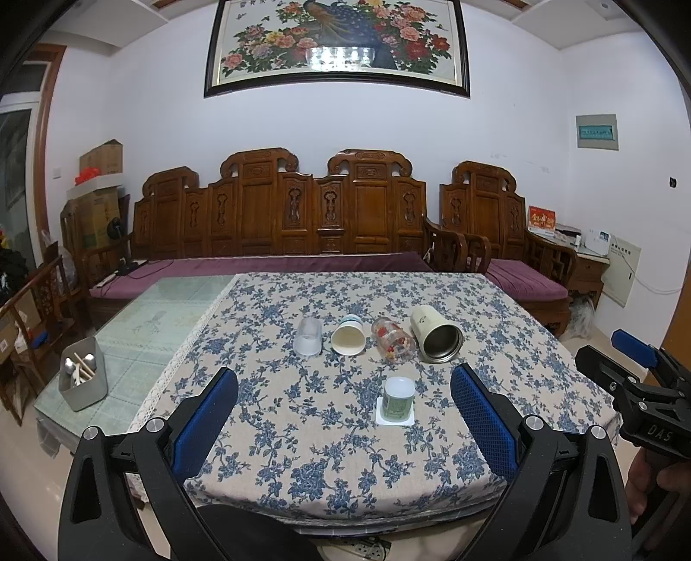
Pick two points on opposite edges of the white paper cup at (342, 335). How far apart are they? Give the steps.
Physical size ≈ 6.8 cm
Edges: (331, 335), (364, 335)
Size in pixels = 364 - 331 = 33 px
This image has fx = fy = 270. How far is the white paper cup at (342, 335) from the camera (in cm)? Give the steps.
Depth = focal length · physical size / size in pixels = 270 · 6.8 / 33 = 55.6 cm
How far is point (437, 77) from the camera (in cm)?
126.6
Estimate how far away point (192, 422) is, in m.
0.071
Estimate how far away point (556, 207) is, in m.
1.559
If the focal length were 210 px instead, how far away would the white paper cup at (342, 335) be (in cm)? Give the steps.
Depth = focal length · physical size / size in pixels = 210 · 6.8 / 33 = 43.3 cm
